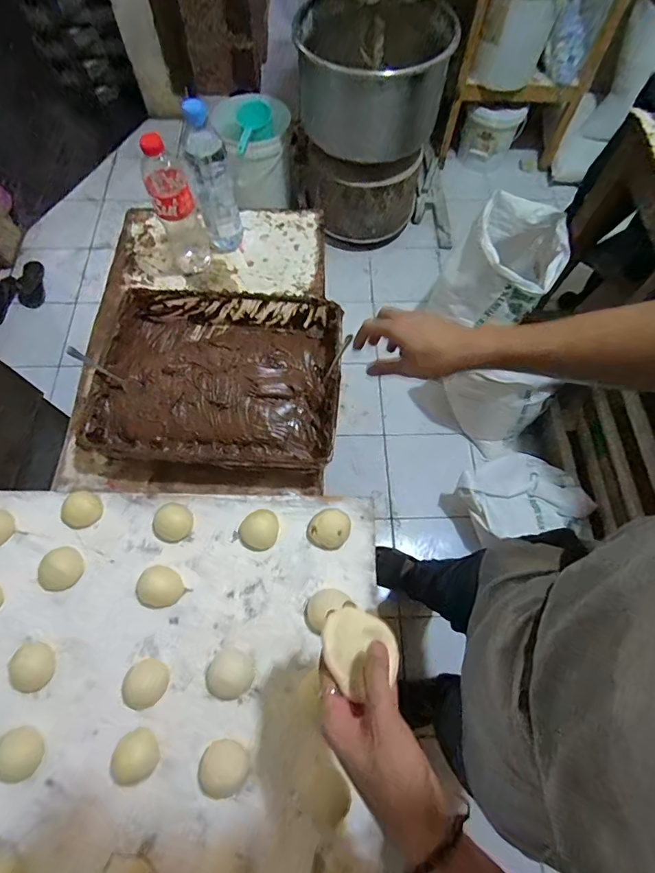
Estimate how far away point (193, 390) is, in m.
0.624
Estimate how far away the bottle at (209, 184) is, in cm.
73.1
